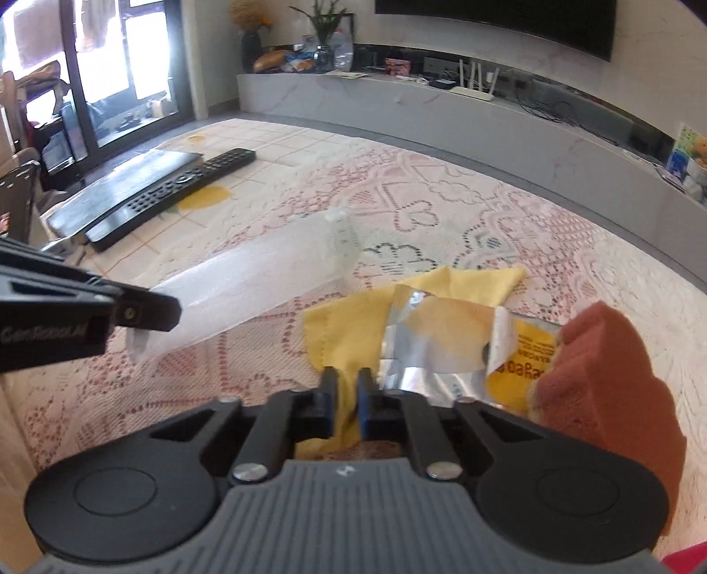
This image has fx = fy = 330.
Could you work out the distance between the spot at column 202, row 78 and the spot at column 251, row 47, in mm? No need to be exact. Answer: Just about 423 mm.
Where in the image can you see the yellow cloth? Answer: column 336, row 327
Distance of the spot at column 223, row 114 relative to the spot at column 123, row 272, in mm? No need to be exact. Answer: About 2363 mm, straight-line.
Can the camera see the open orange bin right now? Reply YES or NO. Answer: NO
